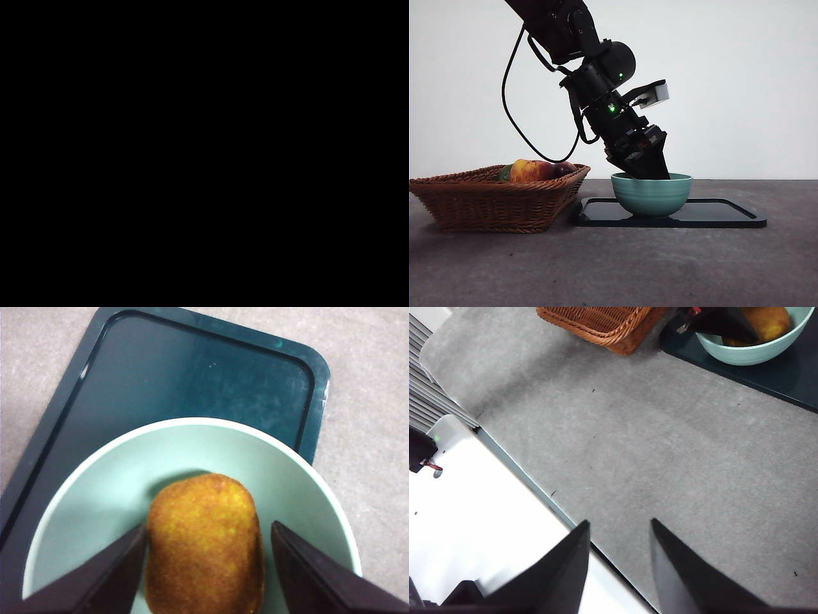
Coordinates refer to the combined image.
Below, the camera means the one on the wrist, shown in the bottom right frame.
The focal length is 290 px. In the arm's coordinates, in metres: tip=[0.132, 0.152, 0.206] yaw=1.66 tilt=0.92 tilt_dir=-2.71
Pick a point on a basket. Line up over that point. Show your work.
Basket: at (600, 323)
Spot straight below the gripper: (696, 573)
Error right in the picture ≈ -0.099 m
Error up in the picture ≈ 0.365 m
Picture right, in the arm's axes = (cos(yaw), sin(yaw)) = (cos(1.66), sin(1.66)) = (-0.089, 0.996)
Picture up, in the arm's axes = (-sin(yaw), cos(yaw)) = (-0.996, -0.089)
Move = error right × picture right + error up × picture up = -0.099 × (-0.089, 0.996) + 0.365 × (-0.996, -0.089) = (-0.355, -0.131) m
Target = tip + move = (0.132, 0.152) + (-0.355, -0.131) = (-0.223, 0.021) m
Length of the move = √((-0.355)² + (-0.131)²) = 0.378 m
Lined up before moving (within 0.02 m)? 0.378 ≥ 0.02, so no
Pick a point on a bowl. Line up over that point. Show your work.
Bowl: at (754, 352)
Spot straight below the gripper: (696, 573)
Error right in the picture ≈ 0.090 m
Error up in the picture ≈ 0.199 m
Picture right, in the arm's axes = (cos(yaw), sin(yaw)) = (cos(1.66), sin(1.66)) = (-0.089, 0.996)
Picture up, in the arm's axes = (-sin(yaw), cos(yaw)) = (-0.996, -0.089)
Move = error right × picture right + error up × picture up = 0.090 × (-0.089, 0.996) + 0.199 × (-0.996, -0.089) = (-0.206, 0.072) m
Target = tip + move = (0.132, 0.152) + (-0.206, 0.072) = (-0.074, 0.224) m
Length of the move = √((-0.206)² + 0.072²) = 0.218 m
Lined up before moving (within 0.02 m)? 0.218 ≥ 0.02, so no
